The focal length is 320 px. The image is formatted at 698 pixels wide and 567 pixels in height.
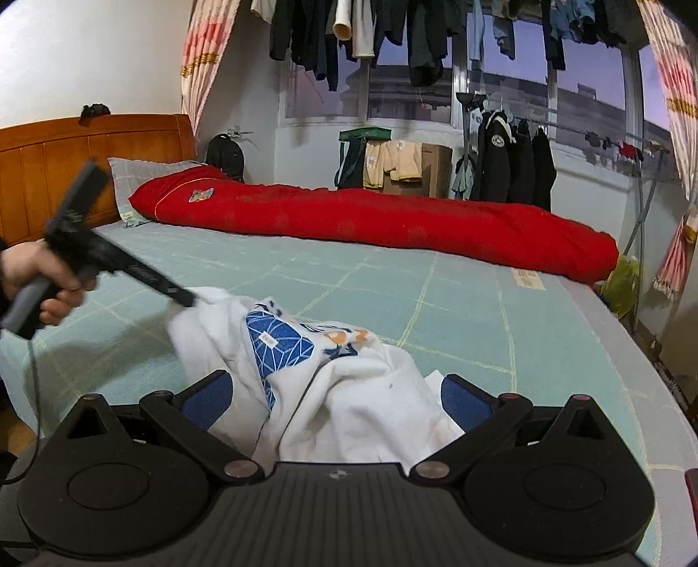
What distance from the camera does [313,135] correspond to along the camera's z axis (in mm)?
2414

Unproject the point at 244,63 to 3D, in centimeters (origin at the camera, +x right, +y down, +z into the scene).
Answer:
(-71.6, -179.2, 188.0)

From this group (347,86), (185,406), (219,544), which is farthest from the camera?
(347,86)

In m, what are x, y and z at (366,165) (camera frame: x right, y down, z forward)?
(0.161, -0.831, 1.851)

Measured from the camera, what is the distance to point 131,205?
1146mm

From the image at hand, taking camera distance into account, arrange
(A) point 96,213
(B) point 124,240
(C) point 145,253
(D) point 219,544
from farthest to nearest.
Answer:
1. (A) point 96,213
2. (B) point 124,240
3. (C) point 145,253
4. (D) point 219,544

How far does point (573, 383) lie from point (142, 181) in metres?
1.620

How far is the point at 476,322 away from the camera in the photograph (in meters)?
0.464

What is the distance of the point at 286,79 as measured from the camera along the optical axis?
2.292 meters

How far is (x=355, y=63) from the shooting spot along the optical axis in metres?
2.086

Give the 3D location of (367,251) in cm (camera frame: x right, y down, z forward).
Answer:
(6.6, -12.2, 77.7)

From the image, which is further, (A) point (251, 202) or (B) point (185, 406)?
(A) point (251, 202)

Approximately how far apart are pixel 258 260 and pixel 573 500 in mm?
700

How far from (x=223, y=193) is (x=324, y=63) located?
140.8cm

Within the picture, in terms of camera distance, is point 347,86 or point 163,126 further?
point 347,86

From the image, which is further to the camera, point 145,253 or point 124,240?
point 124,240

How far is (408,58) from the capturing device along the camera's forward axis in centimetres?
158.3

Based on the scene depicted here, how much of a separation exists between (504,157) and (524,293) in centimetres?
111.6

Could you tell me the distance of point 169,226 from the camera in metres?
1.033

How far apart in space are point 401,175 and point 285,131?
1278 mm

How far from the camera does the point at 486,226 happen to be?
767 millimetres

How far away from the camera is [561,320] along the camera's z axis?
48.4 centimetres

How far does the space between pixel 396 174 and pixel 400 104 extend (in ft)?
2.832
